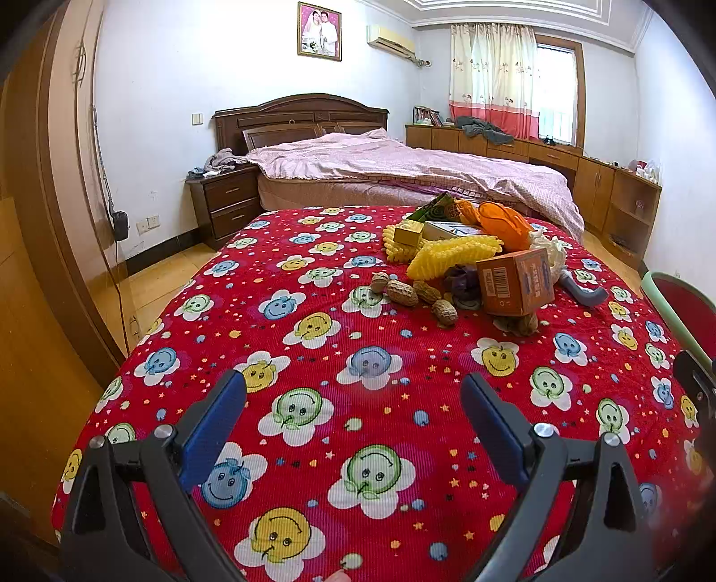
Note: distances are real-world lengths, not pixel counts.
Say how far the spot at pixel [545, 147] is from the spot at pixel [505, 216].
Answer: Looks like 318.1 cm.
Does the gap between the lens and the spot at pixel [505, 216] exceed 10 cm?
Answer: Yes
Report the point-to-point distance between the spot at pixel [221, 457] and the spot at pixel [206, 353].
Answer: Close to 8.8 cm.
